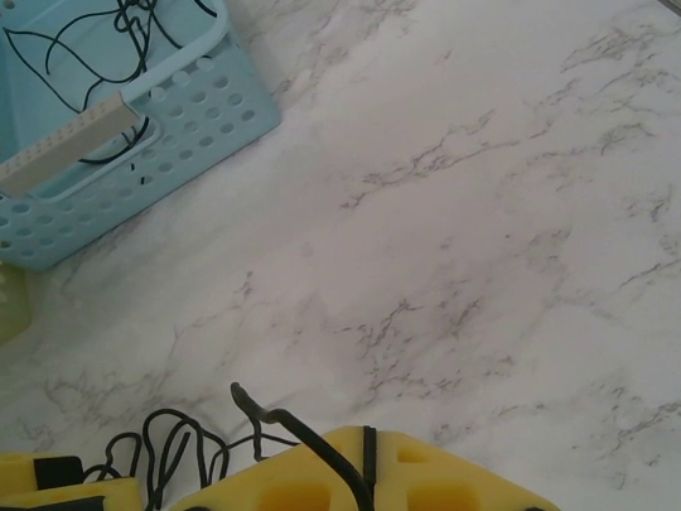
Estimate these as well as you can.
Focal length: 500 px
**Question:** What's the depth to the blue basket at (x=202, y=99)?
**Answer:** about 27 cm

**Question:** distance camera the surface at (x=192, y=64)
**Answer:** about 25 cm

**Question:** For this image, is the camera closer to the surface at (x=593, y=88) or not, when compared with the surface at (x=33, y=430)? (yes/no)
**Answer:** yes

**Question:** Would you say the surface at (x=410, y=232) sits under 50 cm away from the camera? (yes/no)
**Answer:** yes

**Question:** how far away is the surface at (x=598, y=260) from the camera in this shot
**Answer:** about 22 cm

**Question:** How far away from the viewer does the surface at (x=525, y=377) sit?
**Answer:** about 21 cm

**Question:** Between the surface at (x=593, y=88) and the surface at (x=525, y=377), how far is it?
**Answer:** about 15 cm

**Question:** From where this photo was taken, how far away is the surface at (x=242, y=389)?
**Answer:** about 24 cm

